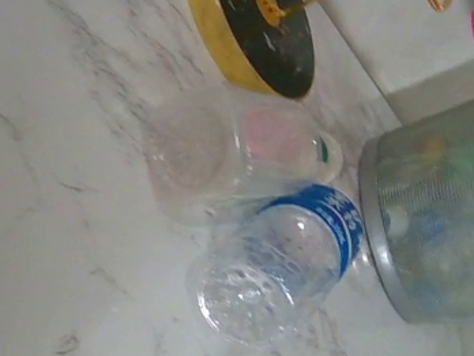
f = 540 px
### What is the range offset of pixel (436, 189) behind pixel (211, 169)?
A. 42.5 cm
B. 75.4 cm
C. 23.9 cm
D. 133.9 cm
C. 23.9 cm

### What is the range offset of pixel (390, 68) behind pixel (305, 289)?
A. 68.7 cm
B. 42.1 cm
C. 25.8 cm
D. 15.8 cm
B. 42.1 cm

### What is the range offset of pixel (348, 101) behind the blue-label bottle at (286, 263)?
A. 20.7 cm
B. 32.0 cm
B. 32.0 cm

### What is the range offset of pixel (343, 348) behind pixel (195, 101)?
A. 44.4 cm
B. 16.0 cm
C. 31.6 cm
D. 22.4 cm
B. 16.0 cm

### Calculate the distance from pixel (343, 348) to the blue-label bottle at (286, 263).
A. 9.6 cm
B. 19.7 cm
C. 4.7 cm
B. 19.7 cm

